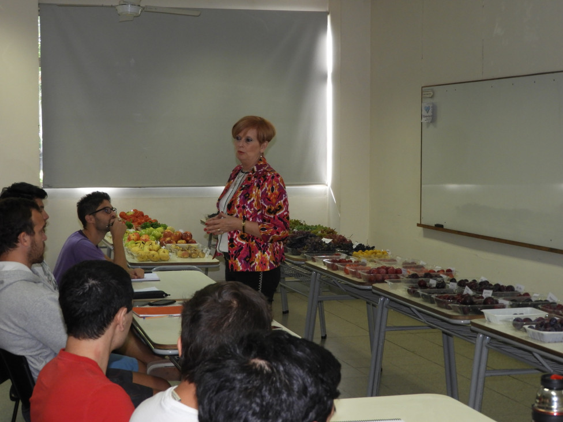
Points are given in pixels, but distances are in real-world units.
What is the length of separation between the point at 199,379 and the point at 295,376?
136mm

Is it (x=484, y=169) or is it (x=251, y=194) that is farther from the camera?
(x=484, y=169)

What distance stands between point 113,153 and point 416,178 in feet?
11.9

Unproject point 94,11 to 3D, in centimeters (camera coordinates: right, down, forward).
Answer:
(-222, -237, 734)

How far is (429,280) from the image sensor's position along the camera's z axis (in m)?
3.48

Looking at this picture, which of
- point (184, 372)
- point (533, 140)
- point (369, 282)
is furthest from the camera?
point (533, 140)

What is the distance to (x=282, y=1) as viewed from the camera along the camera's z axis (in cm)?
783

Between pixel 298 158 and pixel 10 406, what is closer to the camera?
pixel 10 406

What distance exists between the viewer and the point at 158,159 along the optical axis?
7617mm

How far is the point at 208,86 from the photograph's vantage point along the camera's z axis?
7.69 m

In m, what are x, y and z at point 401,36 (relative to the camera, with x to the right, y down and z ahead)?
(1.34, -1.95, 6.88)

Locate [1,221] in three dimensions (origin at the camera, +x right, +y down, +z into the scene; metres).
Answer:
(-1.19, 0.04, 2.61)

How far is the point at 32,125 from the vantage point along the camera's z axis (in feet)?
23.2

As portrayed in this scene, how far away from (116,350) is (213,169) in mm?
4551

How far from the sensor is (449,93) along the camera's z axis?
5941mm

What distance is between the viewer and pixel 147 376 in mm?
2771

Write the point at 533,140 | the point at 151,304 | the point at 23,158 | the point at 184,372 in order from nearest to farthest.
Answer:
the point at 184,372 → the point at 151,304 → the point at 533,140 → the point at 23,158

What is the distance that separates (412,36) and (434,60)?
1.85 ft

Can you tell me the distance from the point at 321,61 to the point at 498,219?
3639 millimetres

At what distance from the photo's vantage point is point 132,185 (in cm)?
758

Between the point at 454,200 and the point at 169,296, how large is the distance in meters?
3.44

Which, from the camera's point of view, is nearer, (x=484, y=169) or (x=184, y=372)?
(x=184, y=372)

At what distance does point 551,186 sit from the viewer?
4.62 meters
